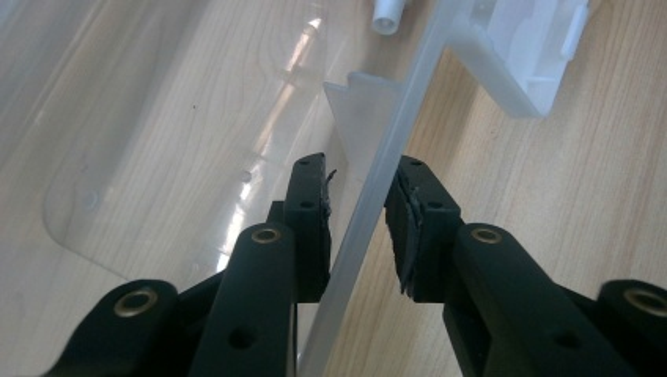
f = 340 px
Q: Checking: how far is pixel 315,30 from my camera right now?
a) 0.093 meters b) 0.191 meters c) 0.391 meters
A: b
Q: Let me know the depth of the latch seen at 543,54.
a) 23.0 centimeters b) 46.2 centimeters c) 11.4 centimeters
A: c
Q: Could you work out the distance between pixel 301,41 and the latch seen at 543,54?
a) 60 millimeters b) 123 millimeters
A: b
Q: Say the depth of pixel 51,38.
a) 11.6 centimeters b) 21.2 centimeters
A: b
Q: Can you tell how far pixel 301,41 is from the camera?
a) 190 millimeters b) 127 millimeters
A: a
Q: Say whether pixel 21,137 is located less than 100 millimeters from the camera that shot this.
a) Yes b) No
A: b
